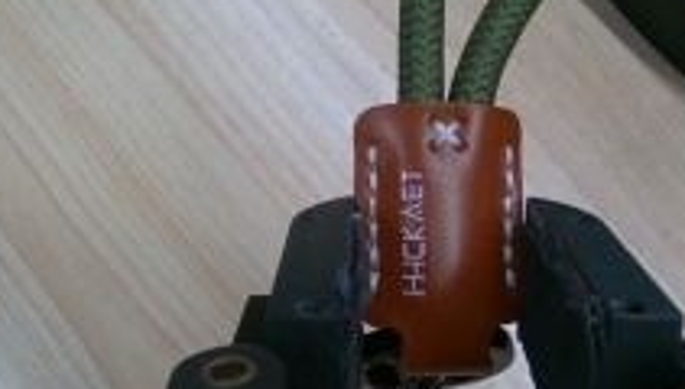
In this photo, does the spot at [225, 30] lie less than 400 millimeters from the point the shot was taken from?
Yep
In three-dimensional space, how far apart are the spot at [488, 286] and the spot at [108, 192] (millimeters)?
150 millimeters
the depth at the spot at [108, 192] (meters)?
0.214 meters
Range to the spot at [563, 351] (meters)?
0.081 meters
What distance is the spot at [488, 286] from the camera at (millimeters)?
94 millimeters
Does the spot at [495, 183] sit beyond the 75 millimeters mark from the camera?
Yep
